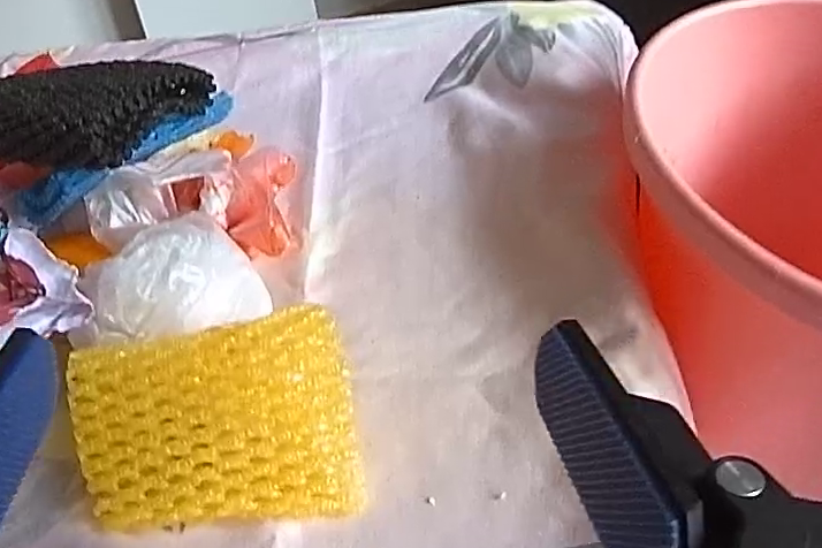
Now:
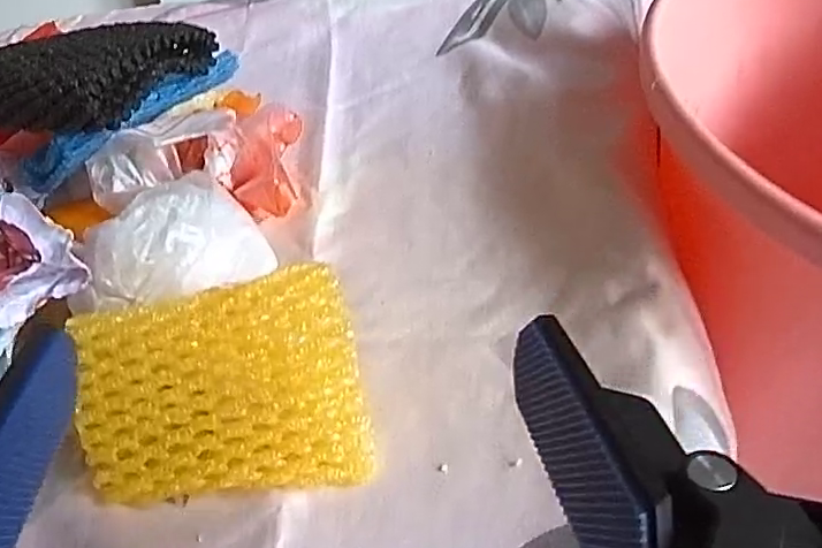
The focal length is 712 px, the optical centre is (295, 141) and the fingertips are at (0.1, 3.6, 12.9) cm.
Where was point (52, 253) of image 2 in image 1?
[57, 288]
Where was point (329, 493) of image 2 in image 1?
[322, 523]
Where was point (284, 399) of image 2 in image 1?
[281, 433]
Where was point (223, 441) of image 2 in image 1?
[222, 473]
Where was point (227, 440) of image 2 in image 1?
[225, 472]
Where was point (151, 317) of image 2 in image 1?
[154, 353]
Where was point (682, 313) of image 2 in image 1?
[659, 358]
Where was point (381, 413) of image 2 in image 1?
[371, 448]
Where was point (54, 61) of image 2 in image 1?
[56, 97]
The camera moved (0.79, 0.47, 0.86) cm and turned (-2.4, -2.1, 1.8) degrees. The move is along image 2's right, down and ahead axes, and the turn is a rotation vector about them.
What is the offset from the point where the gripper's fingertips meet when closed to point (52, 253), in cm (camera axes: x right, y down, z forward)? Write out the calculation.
In image 1: (57, 288)
Lens distortion: small
Corrected for the turn = (57, 288) rotated by (2.4, 2.1, -1.8) degrees = (92, 263)
Parallax in x = 92 - 52 = 40 px
Pixels from centre = 92 - 295 = -203 px
Depth = (focal length · move right - pixels from centre · move ahead) / parallax = (712 · 0.79 - (-203) · 0.86) / 40 = (562.48 - (-174.58)) / 40 = 737.06 / 40 = 18.4 cm
Right of the camera ≈ -6.6 cm
Down from the camera ≈ 3.1 cm
Offset = (right, down, depth) - fingertips = (-6.6, 3.1, 18.4) - (0.1, 3.6, 12.9) = (-6.7, -0.5, 5.5) cm
Between the fingers? no
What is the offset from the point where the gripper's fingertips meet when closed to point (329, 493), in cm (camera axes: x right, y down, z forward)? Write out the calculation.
In image 1: (322, 523)
Lens distortion: large, but it mostly cancels out here
Corrected for the turn = (322, 523) rotated by (2.4, 2.1, -1.8) degrees = (359, 485)
Parallax in x = 359 - 329 = 30 px
Pixels from centre = 359 - 295 = 64 px
Depth = (focal length · move right - pixels from centre · move ahead) / parallax = (712 · 0.79 - 64 · 0.86) / 30 = (562.48 - 55.04) / 30 = 507.44 / 30 = 16.9 cm
Right of the camera ≈ 0.9 cm
Down from the camera ≈ 9.2 cm
Offset = (right, down, depth) - fingertips = (0.9, 9.2, 16.9) - (0.1, 3.6, 12.9) = (0.8, 5.6, 4.0) cm
Between the fingers? no
